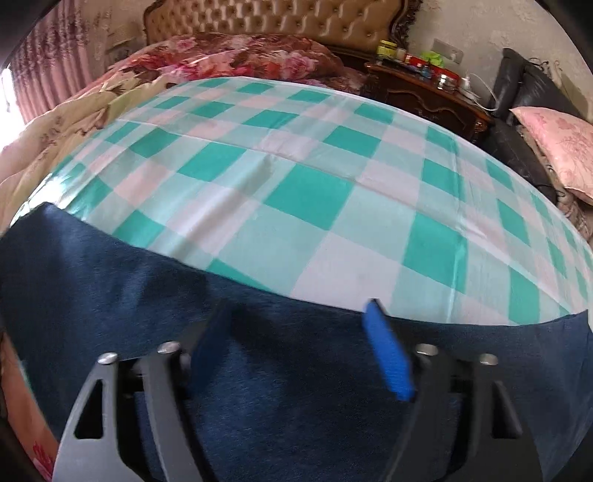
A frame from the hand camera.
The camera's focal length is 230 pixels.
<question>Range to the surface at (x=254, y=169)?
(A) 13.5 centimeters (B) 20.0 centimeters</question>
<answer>(B) 20.0 centimeters</answer>
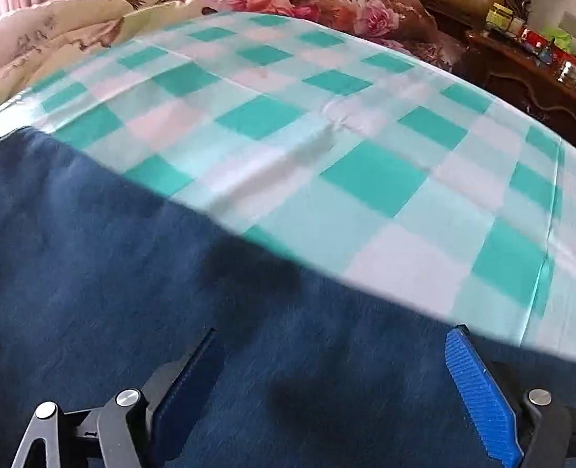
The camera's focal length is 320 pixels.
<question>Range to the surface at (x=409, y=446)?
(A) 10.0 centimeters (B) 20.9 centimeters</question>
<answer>(A) 10.0 centimeters</answer>
